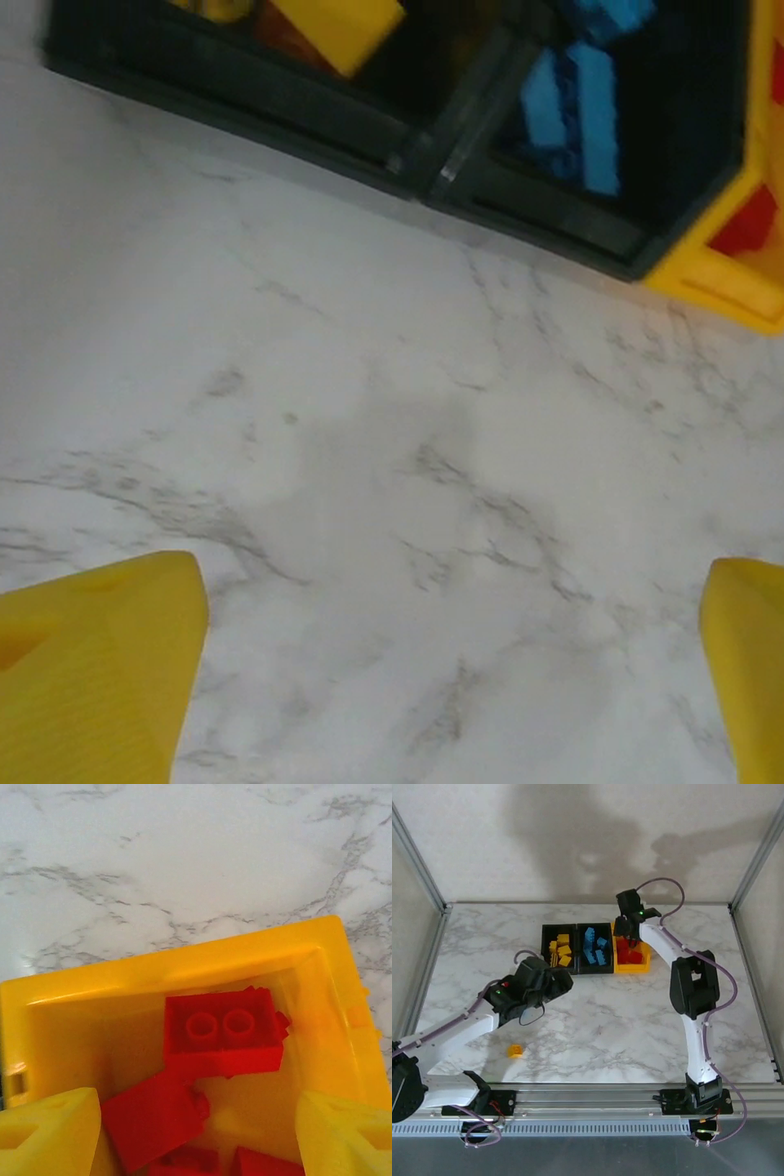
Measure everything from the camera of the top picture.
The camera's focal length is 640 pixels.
Ignoring sideways offset, the black bins at pixel (335, 145) are ahead of the fingertips along the gripper's pointing direction by 152 millimetres.
To aim directly at the black bins at pixel (335, 145), the end effector must shift, in its own camera frame, up.
I need to move sideways to line up with the black bins at pixel (335, 145), and the move is 40 millimetres left.
